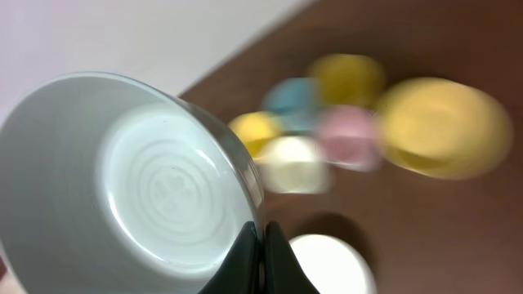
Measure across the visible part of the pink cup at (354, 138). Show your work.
Actual size ≈ 6.9 cm
Edges: (317, 138), (376, 138)
Size in the image = 376 - 317 = 59 px
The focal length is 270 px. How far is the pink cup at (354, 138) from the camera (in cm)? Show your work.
Distance = focal length * actual size / size in the image = 270 * 6.9 / 59 = 31.6 cm
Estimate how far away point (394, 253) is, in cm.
32.9
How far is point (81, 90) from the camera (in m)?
0.115
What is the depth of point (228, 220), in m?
0.133
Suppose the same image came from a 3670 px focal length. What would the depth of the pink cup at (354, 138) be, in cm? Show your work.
Distance = focal length * actual size / size in the image = 3670 * 6.9 / 59 = 429.2 cm
